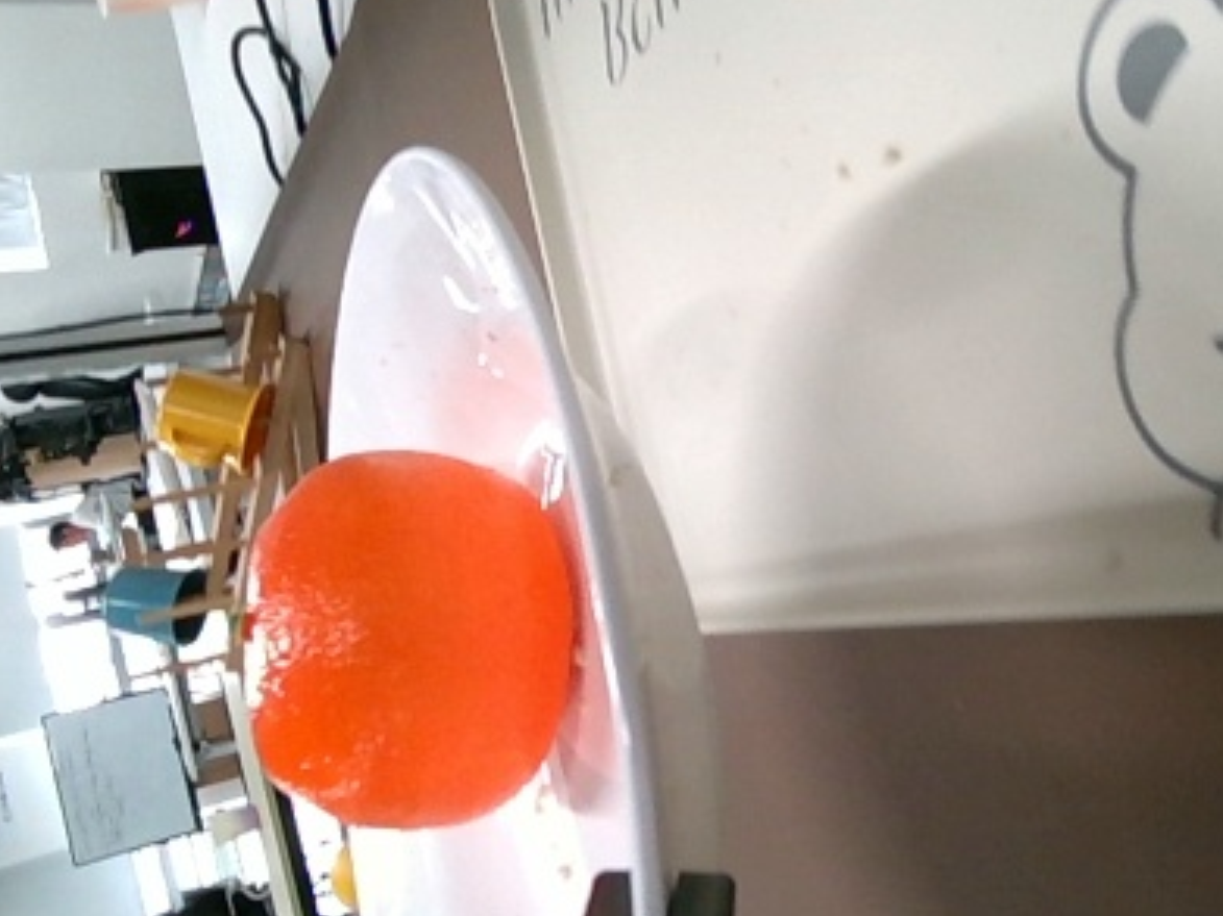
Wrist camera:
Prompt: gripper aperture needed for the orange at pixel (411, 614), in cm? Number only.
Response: 5.3

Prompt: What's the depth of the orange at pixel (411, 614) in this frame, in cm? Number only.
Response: 20.0

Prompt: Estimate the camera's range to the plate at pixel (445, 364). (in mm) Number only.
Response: 242

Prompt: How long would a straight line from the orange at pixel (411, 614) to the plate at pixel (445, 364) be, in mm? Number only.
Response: 63

